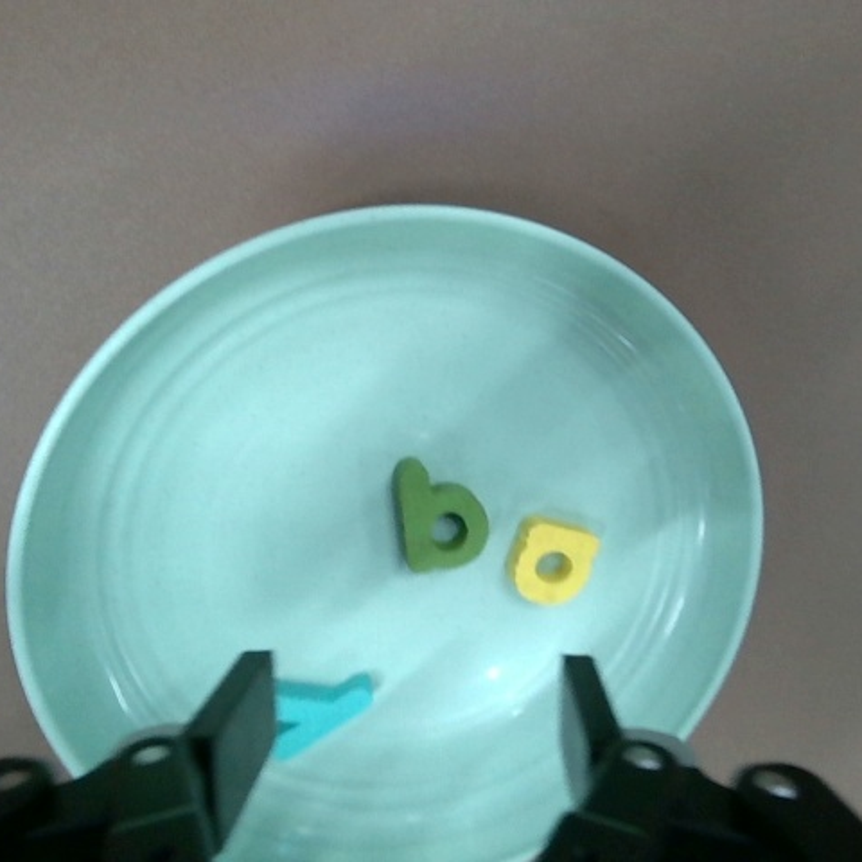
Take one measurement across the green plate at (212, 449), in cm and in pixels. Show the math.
Real size ≈ 19.4 cm
Edge pixels: (11, 534), (760, 534)
Apparent size = 760 − 11 = 749 px
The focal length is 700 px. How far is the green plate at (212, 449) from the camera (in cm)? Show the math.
Distance = focal length × real size ÷ apparent size = 700 × 19.4 ÷ 749 = 18.1 cm
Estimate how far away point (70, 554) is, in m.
0.172
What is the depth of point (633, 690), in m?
0.228
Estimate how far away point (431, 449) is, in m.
0.196
